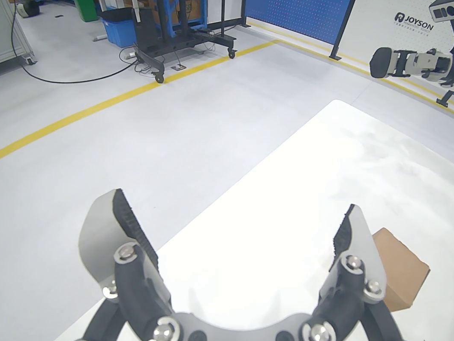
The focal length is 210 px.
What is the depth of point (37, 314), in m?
0.726
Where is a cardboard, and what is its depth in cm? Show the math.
Location: (407, 272)
Endpoints: (399, 240), (410, 306)
Apparent size = √((410 - 399)² + (306 - 240)²) = 67 px
Real size ≈ 8.9 cm
Depth = focal length × real size / apparent size = 210 × 8.9 / 67 = 27.9 cm
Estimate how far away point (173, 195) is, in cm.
112.0
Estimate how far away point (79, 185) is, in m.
1.094
